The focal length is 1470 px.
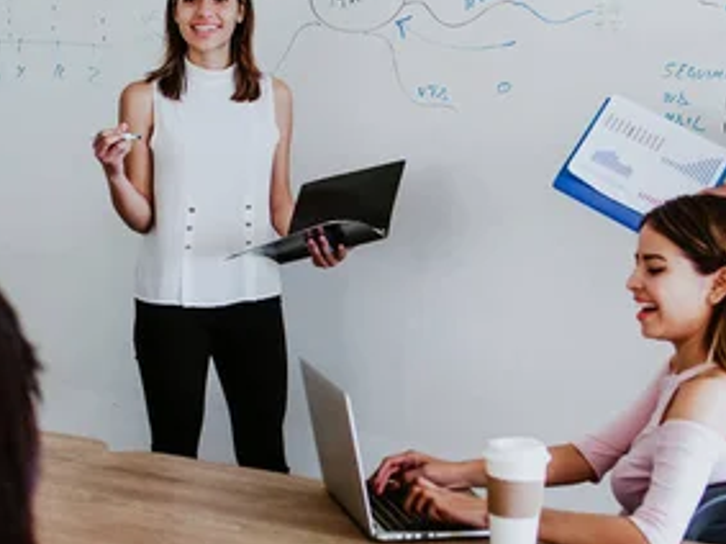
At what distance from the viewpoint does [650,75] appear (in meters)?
3.06

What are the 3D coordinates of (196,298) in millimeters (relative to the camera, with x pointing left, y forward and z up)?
(358, 3136, -58)

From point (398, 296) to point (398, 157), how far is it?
0.32m

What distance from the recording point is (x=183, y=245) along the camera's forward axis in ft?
10.3

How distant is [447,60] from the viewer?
3.29 metres

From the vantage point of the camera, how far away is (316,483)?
209cm

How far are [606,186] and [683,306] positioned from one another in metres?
0.91

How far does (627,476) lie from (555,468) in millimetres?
217

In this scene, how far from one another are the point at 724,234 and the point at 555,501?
1.36 m

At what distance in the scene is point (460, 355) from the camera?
132 inches

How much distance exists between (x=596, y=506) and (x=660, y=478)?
1.48 metres

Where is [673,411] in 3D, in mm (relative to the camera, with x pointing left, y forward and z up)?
(-394, 1889, -178)

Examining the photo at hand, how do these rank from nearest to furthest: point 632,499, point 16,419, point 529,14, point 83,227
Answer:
1. point 16,419
2. point 632,499
3. point 529,14
4. point 83,227

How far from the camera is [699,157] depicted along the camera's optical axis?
2863 mm

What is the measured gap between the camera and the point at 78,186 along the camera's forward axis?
3.85 meters

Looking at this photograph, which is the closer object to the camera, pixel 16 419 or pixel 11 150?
pixel 16 419

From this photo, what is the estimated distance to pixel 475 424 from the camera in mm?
3349

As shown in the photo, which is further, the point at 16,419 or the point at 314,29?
the point at 314,29

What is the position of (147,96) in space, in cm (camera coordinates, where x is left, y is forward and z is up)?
(47, 318, 38)

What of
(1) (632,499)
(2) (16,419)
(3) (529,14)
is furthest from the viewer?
(3) (529,14)

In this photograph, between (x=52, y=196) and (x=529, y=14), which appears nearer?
(x=529, y=14)

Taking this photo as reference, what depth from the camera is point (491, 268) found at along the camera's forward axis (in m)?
3.28

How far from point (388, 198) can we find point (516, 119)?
0.43 metres
